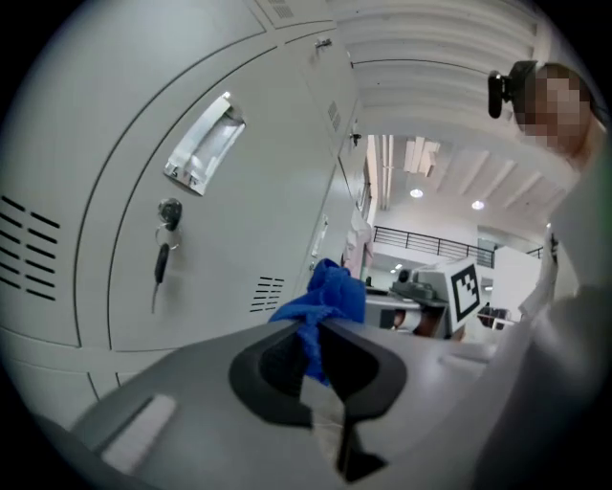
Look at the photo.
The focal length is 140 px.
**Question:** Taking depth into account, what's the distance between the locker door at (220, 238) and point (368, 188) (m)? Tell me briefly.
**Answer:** About 6.068 m.

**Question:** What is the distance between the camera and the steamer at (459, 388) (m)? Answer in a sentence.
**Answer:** The camera can't see the steamer from here.

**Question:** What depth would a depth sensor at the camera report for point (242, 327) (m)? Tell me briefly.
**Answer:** 0.191 m or so.

